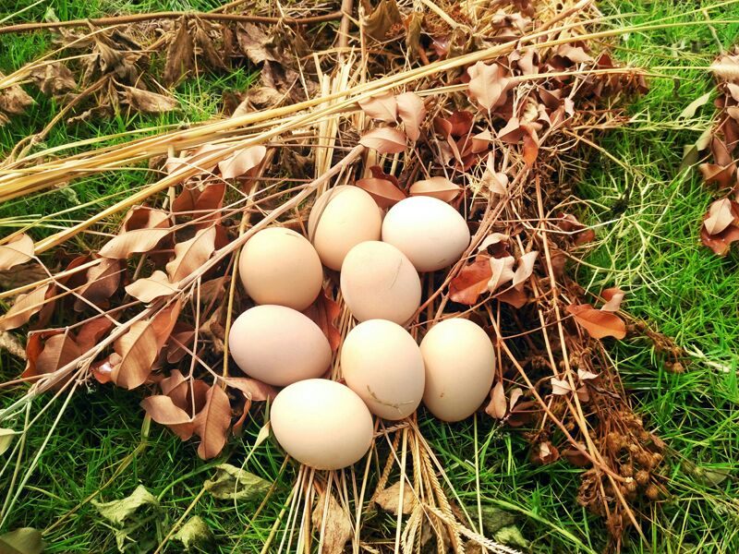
**Camera-to-cluster of eggs @ x=376, y=335 range?**
Maybe 0.495 metres.

**Checking: how far is the brown dried leaf @ x=212, y=423 from the spot at pixel x=454, y=343?**
Estimated: 0.135 metres.

**The withered leaf with curled edge @ x=142, y=346 is how far from the camera?**
Approximately 0.501 metres.

**Can you measure the spot at pixel x=189, y=250 to the green leaf @ x=236, y=484?**
Straight line: 0.128 metres.

**Can you tell how far the brown dried leaf @ x=212, y=423 is from the camera?**
About 0.506 metres from the camera.

**Tell me the distance from the viewpoint to the egg @ x=321, y=424.**
The depth is 0.483 metres.

